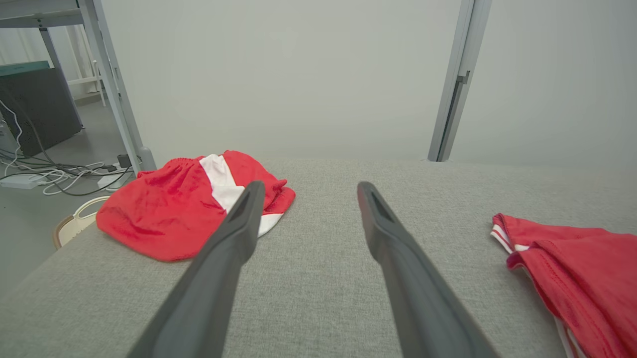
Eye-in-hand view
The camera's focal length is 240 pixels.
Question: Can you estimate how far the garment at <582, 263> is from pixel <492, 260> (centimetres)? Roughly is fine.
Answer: 7 cm

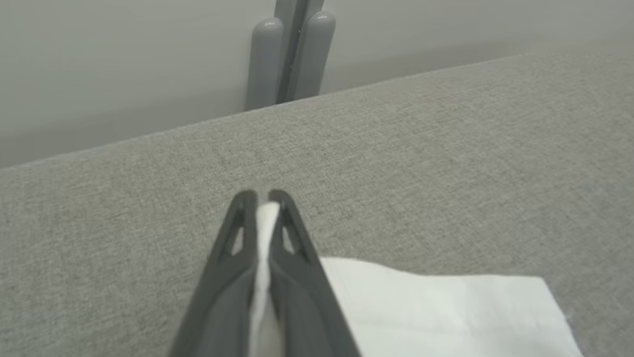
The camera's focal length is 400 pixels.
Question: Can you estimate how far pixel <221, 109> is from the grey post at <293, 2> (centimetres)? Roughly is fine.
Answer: 16 cm

